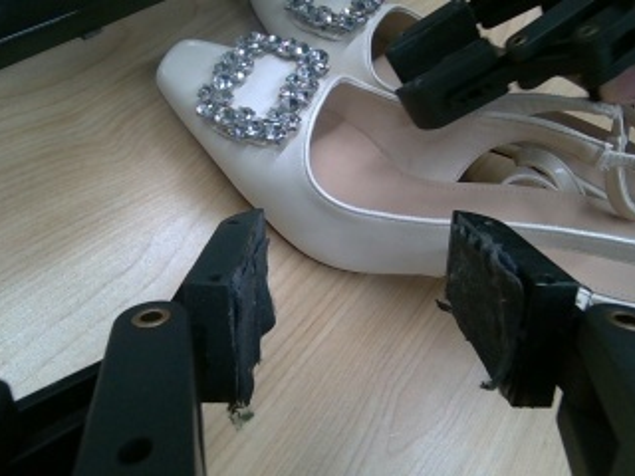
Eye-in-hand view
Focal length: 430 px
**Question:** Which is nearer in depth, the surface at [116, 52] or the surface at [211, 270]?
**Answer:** surface at [211, 270]

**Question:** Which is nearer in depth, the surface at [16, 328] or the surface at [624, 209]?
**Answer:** surface at [16, 328]

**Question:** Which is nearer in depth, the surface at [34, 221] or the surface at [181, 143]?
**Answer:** surface at [34, 221]

